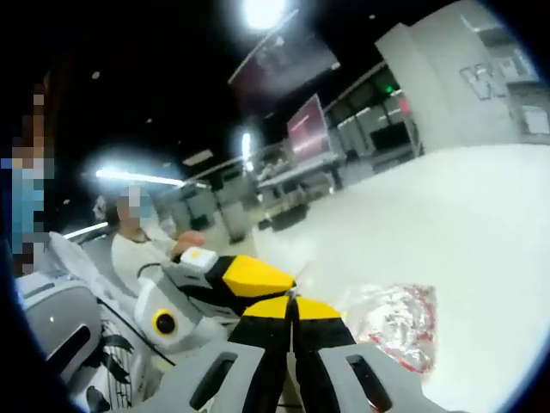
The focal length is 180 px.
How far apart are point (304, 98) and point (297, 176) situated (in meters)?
0.36

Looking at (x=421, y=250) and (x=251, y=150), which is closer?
(x=421, y=250)

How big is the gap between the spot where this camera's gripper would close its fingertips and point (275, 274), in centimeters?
3.0

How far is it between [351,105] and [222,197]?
12.577 ft

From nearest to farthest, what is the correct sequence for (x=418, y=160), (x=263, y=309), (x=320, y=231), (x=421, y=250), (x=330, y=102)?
(x=263, y=309) < (x=421, y=250) < (x=320, y=231) < (x=418, y=160) < (x=330, y=102)

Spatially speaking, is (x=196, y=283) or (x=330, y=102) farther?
(x=330, y=102)

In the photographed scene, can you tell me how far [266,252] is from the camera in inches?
13.90

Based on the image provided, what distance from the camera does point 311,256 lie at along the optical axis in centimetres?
27.0

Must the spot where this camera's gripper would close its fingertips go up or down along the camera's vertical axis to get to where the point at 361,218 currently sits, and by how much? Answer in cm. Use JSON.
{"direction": "up", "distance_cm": 4.8}

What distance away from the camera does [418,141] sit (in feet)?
6.83

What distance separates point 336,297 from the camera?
0.541ft

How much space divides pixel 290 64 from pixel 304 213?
0.59 m

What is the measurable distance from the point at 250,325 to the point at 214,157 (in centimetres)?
475.1

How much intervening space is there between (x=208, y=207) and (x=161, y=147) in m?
1.89

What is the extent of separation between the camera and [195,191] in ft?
13.60

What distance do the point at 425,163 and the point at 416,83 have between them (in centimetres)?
231.4

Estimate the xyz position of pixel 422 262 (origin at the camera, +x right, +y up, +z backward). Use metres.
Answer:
(0.143, -0.051, -0.149)

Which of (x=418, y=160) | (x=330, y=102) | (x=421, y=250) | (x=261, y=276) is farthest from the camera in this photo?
(x=330, y=102)

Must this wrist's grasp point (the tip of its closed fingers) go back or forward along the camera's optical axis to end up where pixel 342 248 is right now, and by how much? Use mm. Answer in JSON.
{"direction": "forward", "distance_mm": 132}

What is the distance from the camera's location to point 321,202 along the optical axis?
603 mm

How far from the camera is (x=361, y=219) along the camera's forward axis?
332mm

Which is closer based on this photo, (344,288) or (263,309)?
(263,309)

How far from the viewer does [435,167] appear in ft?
1.55

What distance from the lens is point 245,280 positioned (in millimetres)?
109

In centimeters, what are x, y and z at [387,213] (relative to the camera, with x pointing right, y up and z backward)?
(18.8, 0.1, -30.6)

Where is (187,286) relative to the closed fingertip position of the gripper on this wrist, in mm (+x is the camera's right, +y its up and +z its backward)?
(-98, -8, -5)

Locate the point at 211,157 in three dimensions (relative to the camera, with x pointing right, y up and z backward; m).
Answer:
(-1.905, 1.427, -4.187)
